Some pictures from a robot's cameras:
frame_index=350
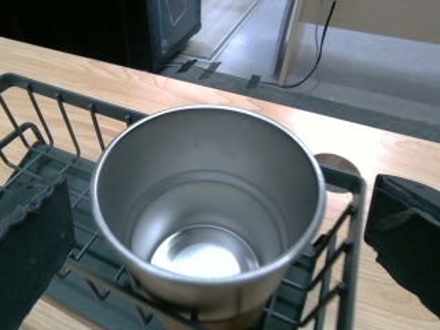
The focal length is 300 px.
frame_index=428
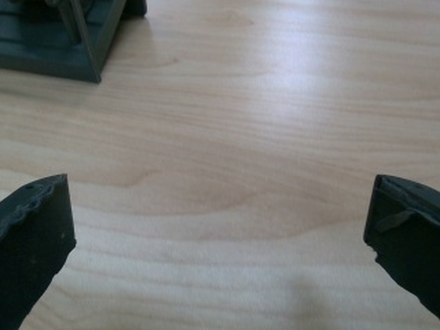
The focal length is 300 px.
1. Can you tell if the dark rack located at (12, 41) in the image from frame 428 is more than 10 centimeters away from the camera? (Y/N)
Y.
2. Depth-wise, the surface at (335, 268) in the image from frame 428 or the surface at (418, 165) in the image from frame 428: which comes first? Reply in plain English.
The surface at (335, 268) in the image from frame 428 is nearer the lens.
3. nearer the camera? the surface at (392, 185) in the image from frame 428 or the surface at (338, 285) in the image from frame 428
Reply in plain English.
Closer: the surface at (392, 185) in the image from frame 428
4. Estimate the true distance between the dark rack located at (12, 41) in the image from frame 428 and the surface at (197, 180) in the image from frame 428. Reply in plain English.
It's about 16.6 centimeters.
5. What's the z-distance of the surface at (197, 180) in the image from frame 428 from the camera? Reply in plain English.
I'd estimate 14.9 centimeters.
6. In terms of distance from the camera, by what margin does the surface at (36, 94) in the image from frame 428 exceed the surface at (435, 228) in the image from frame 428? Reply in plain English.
About 11.4 centimeters.
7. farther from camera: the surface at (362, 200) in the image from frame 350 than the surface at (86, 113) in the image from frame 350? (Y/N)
N.
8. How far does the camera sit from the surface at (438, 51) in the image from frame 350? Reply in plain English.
Close to 195.9 centimeters.
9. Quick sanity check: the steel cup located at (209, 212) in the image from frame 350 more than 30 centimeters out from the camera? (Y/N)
N.
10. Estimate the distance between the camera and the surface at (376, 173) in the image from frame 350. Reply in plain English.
Its depth is about 29.0 centimeters.
